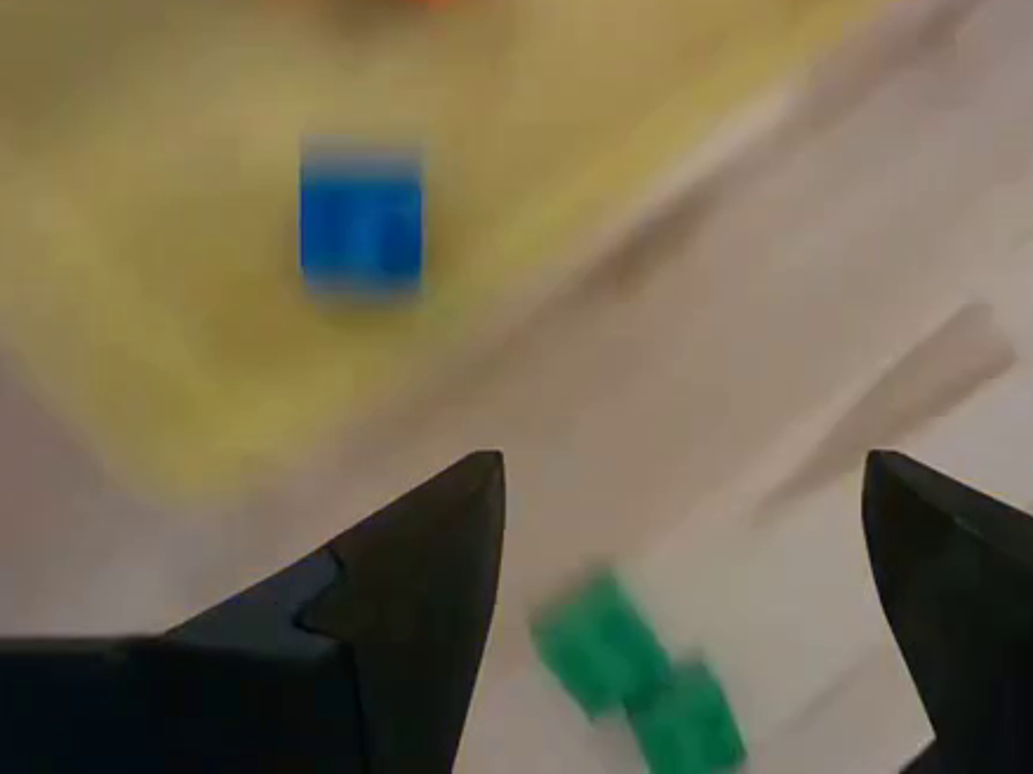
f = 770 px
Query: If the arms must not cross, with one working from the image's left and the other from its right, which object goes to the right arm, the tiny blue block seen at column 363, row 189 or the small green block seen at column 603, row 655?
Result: the small green block
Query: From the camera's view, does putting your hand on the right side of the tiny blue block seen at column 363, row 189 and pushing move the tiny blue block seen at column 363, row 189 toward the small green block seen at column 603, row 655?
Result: no
